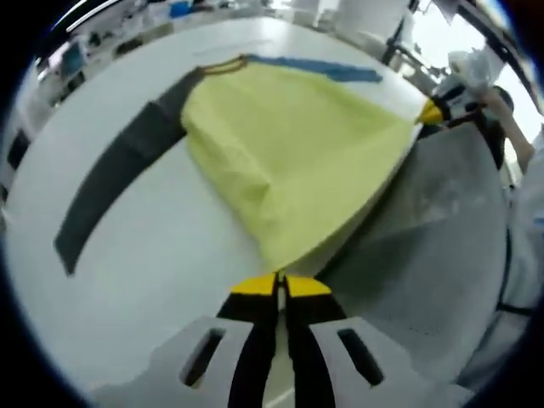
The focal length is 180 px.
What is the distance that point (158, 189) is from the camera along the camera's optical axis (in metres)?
0.186

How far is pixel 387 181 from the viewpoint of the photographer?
0.243 meters

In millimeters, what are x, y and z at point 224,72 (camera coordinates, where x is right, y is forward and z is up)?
(-117, 309, 272)

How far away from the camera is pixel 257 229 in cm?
17.8

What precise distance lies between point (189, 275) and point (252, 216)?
0.298 feet

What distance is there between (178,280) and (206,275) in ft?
0.105

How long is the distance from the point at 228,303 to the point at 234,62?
1.531ft

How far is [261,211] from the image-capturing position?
183 millimetres

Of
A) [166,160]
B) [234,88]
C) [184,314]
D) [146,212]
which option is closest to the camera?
[184,314]

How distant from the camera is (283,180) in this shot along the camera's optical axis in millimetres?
206

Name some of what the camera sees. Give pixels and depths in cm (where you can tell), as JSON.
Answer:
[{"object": "yellow shirt", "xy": [290, 153], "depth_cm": 22.7}, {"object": "white table", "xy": [127, 280]}]

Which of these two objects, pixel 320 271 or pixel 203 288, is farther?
pixel 320 271

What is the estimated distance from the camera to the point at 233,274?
162mm

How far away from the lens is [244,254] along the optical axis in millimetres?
173

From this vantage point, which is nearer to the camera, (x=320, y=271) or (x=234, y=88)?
(x=320, y=271)

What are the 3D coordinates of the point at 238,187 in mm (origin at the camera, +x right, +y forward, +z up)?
(-44, 191, 12)

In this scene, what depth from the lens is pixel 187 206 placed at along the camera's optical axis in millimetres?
184

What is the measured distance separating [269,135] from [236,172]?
7.8 cm
